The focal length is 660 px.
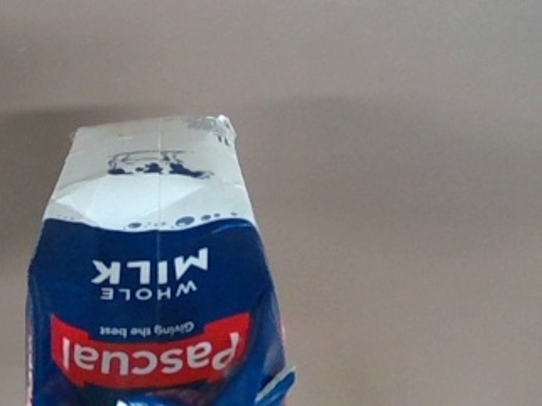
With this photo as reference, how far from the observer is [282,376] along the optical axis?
6.27 inches

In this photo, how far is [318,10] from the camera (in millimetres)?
445

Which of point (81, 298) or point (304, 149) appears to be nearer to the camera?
point (81, 298)

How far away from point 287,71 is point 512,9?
153mm

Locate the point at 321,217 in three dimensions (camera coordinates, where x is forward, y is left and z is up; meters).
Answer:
(0.500, -0.036, -0.012)

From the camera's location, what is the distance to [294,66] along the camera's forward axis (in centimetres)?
45.6

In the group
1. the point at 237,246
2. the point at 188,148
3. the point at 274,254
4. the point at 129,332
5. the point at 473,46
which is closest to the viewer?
the point at 129,332

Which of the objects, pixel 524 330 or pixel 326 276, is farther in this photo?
pixel 524 330

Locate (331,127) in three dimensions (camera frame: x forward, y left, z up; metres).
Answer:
(0.476, -0.041, 0.052)

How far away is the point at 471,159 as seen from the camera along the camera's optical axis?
503 millimetres

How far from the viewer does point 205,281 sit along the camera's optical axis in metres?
0.151

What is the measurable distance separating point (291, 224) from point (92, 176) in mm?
313

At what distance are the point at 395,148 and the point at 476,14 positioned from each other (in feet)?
0.329

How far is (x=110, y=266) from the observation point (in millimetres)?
150

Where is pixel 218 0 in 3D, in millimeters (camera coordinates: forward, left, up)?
(432, 35, 130)

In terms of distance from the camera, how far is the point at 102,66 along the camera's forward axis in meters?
0.434

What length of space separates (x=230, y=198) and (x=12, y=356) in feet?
1.306

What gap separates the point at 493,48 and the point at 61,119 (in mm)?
299

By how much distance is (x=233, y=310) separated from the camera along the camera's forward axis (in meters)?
0.150

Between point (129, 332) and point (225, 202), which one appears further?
point (225, 202)

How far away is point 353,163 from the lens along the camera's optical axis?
0.489 m

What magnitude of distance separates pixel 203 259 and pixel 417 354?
1.459 ft

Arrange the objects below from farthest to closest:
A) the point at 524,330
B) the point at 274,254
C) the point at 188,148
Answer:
1. the point at 524,330
2. the point at 274,254
3. the point at 188,148
